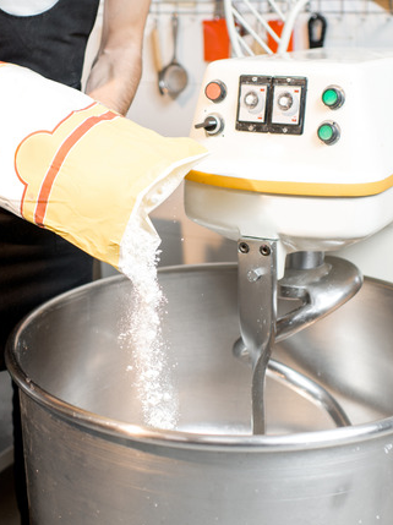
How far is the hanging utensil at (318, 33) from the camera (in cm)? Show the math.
Opposite edges: (316, 12), (316, 48)
Physical size ~ 7.1 cm
Apparent size = 48 - 12 = 36 px
Focal length ~ 900 px
Depth = focal length * physical size / apparent size = 900 * 7.1 / 36 = 177.5 cm
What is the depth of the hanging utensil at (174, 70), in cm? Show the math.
Opposite edges: (174, 13), (174, 99)
Physical size ~ 19.4 cm
Apparent size = 99 - 13 = 86 px
Depth = focal length * physical size / apparent size = 900 * 19.4 / 86 = 203.0 cm
